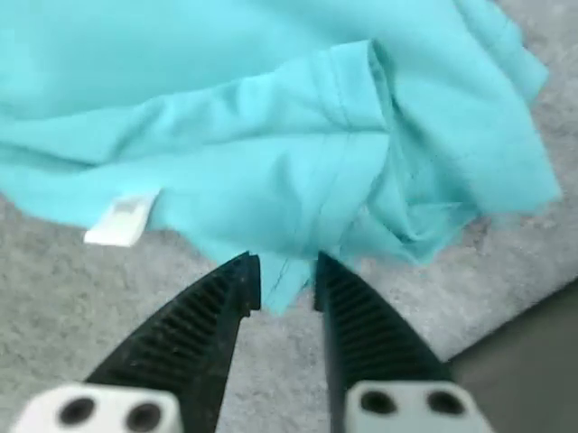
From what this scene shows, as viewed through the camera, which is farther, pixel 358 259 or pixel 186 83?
pixel 358 259

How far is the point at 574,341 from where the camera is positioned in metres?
0.18

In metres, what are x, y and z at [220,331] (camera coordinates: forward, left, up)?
(0.099, 0.015, -0.029)

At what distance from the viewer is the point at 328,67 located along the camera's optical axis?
0.14 metres

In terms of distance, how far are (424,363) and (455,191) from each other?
0.09 metres

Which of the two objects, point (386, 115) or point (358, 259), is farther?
point (358, 259)

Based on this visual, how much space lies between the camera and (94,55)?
14.7cm

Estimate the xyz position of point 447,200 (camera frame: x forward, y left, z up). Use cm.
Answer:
(15.8, -6.3, 0.4)

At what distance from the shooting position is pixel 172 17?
140 mm

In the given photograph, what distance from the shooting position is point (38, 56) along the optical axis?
0.15 meters

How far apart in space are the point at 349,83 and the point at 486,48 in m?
0.04

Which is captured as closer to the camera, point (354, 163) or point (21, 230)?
point (354, 163)

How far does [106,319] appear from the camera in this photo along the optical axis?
202 millimetres

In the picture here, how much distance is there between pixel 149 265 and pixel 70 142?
0.06 metres

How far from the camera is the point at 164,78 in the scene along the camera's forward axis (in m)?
0.15

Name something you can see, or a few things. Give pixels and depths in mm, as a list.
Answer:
- teal shirt (298, 179): 157 mm

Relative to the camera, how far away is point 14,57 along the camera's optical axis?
0.15 meters
